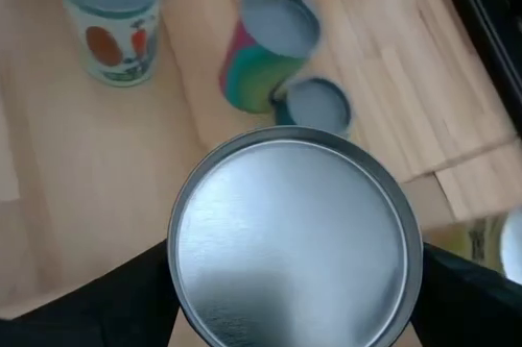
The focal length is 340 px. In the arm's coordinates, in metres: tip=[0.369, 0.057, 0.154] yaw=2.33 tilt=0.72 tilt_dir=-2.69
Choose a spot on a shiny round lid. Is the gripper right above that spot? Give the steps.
Shiny round lid: pixel (294, 250)
Spot straight below the gripper: (293, 247)
Gap right in the picture ≈ -0.006 m
Gap up in the picture ≈ -0.004 m
Picture right, in the arm's axes = (cos(yaw), sin(yaw)) = (cos(2.33), sin(2.33)) = (-0.688, 0.725)
Picture up, in the arm's axes = (-sin(yaw), cos(yaw)) = (-0.725, -0.688)
Move = gap right · picture right + gap up · picture up = -0.006 · (-0.688, 0.725) + (-0.004) · (-0.725, -0.688) = (0.007, -0.002) m
New position = tip + move = (0.369, 0.057) + (0.007, -0.002) = (0.376, 0.055) m
Length of the move = √(0.007² + (-0.002)²) = 0.007 m
Lined up (within 0.02 m)? 0.007 < 0.02, so yes
